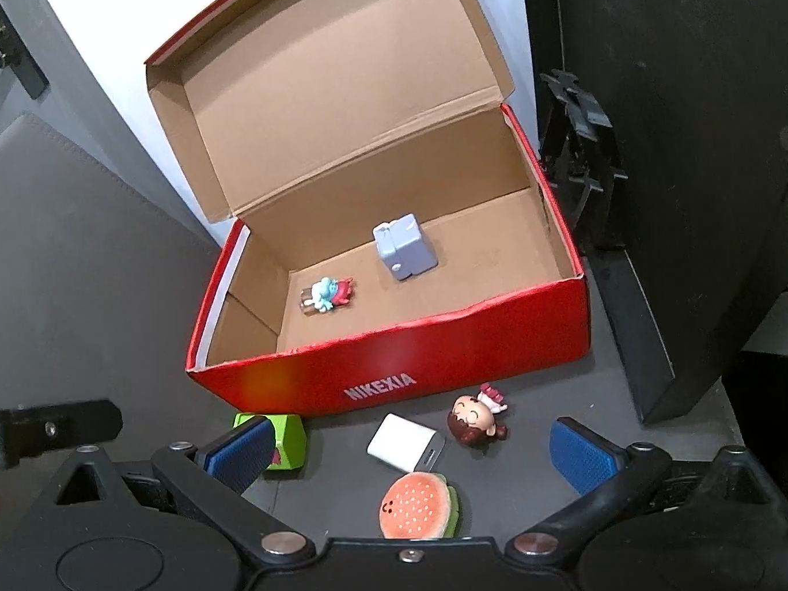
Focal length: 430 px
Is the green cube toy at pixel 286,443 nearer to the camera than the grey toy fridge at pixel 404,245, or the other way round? The green cube toy
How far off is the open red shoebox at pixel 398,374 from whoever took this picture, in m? 0.318 m
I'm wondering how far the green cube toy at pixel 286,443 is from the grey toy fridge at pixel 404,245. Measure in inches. 8.2 in
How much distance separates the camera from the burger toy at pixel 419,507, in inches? 10.3 in
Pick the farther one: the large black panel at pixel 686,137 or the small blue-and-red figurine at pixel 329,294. The small blue-and-red figurine
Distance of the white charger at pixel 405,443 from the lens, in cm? 31.3 cm
